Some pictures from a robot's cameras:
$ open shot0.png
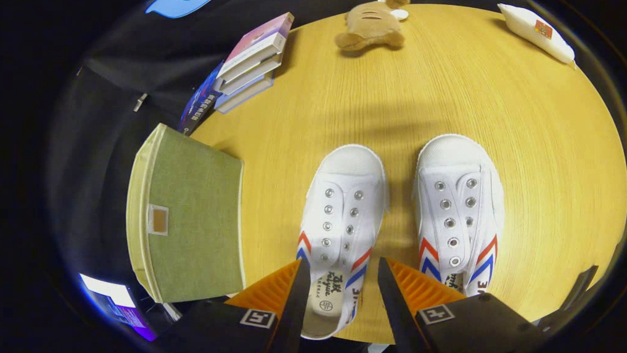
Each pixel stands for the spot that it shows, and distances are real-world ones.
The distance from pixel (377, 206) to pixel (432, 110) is 0.153 m.
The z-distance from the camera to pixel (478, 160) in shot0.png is 0.131 m.
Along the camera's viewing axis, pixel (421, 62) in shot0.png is 0.228 m out.
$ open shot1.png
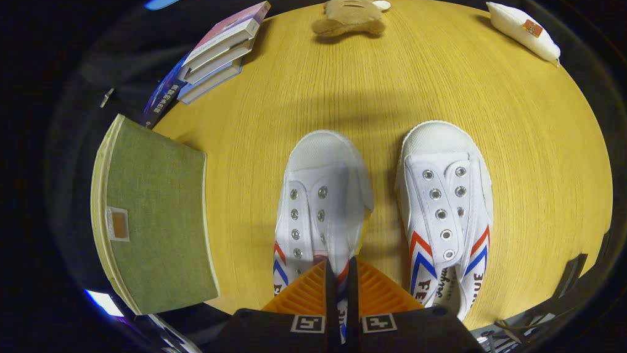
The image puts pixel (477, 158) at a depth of 0.127 m.
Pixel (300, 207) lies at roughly 0.162 m from the camera.
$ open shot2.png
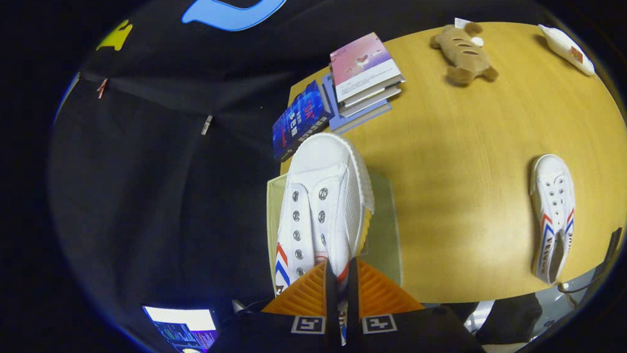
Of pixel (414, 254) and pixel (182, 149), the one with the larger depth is pixel (182, 149).
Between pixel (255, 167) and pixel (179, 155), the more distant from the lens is pixel (255, 167).
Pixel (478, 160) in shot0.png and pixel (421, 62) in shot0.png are 0.210 m apart.
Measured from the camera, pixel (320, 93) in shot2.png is 0.541 m away.
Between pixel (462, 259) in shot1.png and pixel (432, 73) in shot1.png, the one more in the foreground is pixel (462, 259) in shot1.png.
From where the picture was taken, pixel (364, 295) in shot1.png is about 0.086 m away.
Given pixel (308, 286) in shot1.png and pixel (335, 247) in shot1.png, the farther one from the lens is pixel (335, 247) in shot1.png.
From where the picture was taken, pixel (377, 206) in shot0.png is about 0.181 m away.
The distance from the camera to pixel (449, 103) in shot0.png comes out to 0.193 m.
